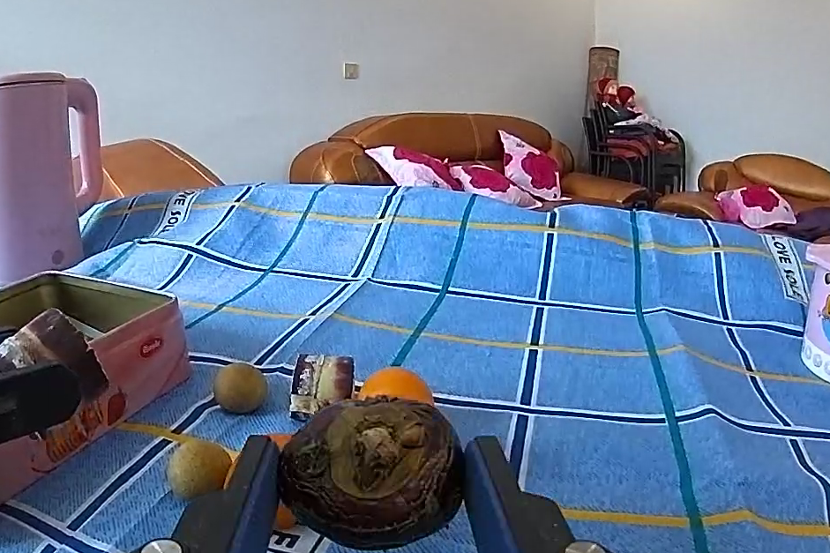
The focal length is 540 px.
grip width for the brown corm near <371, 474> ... 39 millimetres
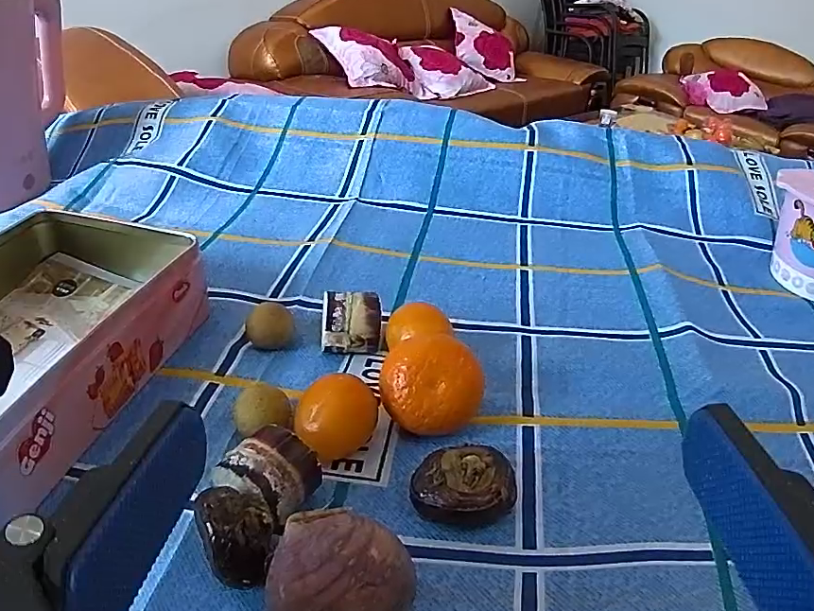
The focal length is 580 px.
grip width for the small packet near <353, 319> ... 32 millimetres
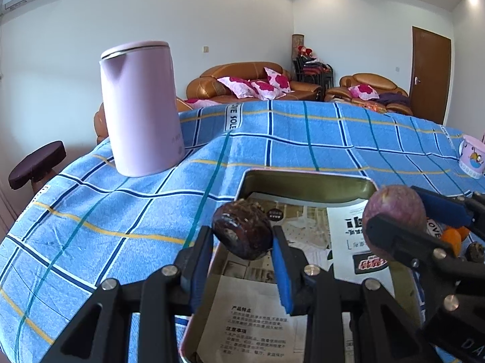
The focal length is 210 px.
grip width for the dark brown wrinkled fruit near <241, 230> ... 36 millimetres
